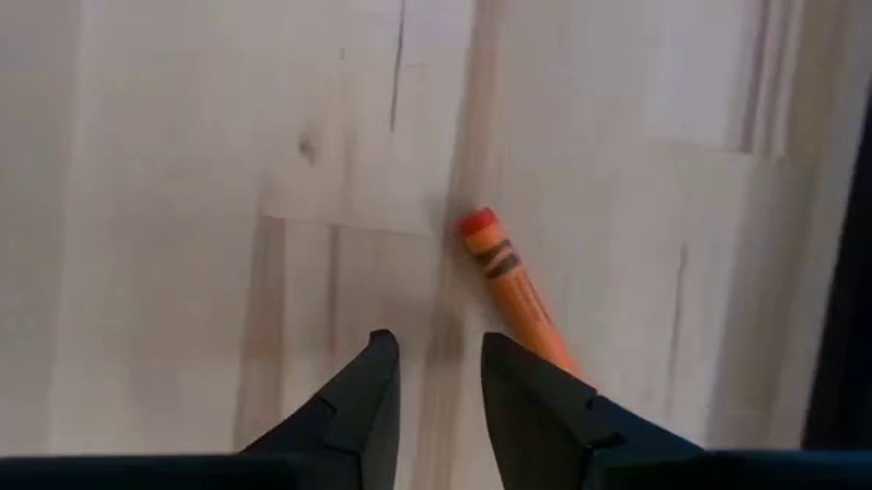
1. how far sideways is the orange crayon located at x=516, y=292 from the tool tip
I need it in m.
0.015 metres to the right
